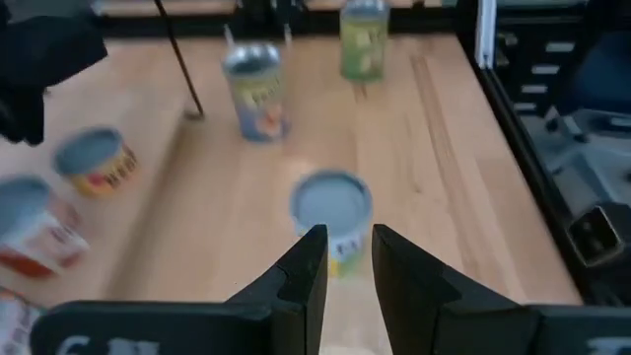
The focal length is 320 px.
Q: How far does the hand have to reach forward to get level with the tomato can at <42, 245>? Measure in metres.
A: 0.107 metres.
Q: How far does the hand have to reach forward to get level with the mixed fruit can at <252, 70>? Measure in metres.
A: 0.288 metres.
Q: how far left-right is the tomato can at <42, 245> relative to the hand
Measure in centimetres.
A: Left by 21.5 centimetres.
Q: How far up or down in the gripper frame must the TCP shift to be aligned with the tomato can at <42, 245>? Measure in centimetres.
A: Down by 7.0 centimetres.
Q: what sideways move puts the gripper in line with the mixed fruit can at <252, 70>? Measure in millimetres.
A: Left by 86 millimetres.
